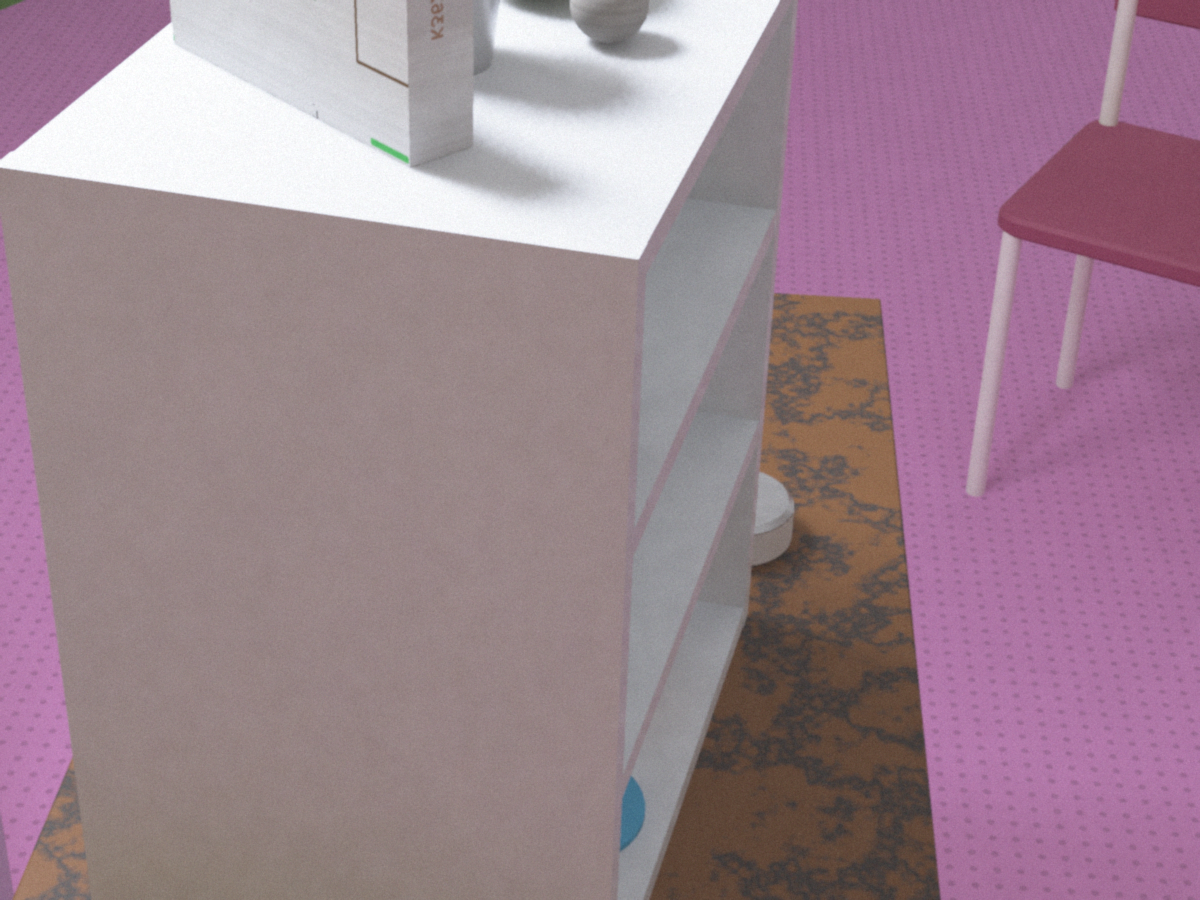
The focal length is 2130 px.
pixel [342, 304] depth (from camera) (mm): 919
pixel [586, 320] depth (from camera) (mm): 891
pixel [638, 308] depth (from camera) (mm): 887
